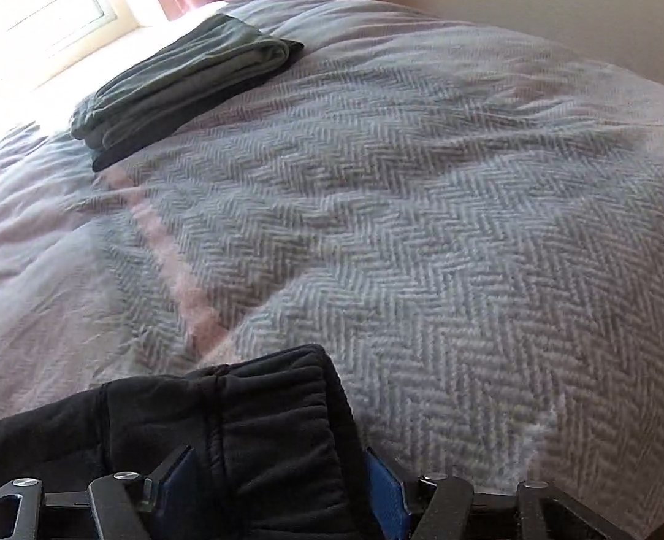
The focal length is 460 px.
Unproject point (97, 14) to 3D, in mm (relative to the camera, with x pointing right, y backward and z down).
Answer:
(-1250, -2039, -1522)

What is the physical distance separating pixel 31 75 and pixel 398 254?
2581 mm

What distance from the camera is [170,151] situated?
48.7 cm

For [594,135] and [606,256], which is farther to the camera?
[594,135]

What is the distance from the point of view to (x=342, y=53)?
54.3 cm

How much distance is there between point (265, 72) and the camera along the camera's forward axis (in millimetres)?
556

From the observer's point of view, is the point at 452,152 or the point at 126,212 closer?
the point at 452,152

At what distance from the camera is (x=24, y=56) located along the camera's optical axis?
6.107ft

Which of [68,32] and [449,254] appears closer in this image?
[449,254]

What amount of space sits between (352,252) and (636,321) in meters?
0.169

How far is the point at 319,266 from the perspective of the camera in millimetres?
282

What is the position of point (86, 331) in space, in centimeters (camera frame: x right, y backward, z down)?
(-18.4, -30.5, 4.1)

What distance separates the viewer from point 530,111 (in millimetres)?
345

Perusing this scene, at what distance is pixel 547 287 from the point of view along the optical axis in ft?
0.715

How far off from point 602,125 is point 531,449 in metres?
0.278

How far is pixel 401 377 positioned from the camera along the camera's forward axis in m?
0.208

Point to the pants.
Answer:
[268,407]

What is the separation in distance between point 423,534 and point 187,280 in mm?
282
